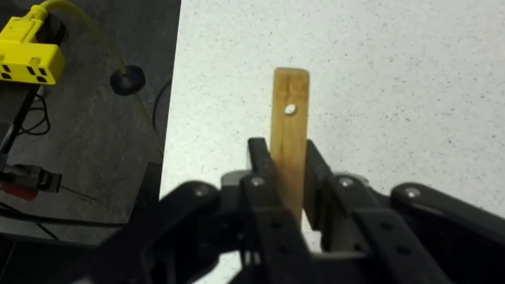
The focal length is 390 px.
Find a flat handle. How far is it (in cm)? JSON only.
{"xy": [289, 126], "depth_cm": 14.7}
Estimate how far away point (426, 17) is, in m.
0.382
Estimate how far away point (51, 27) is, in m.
0.446
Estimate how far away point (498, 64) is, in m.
0.355
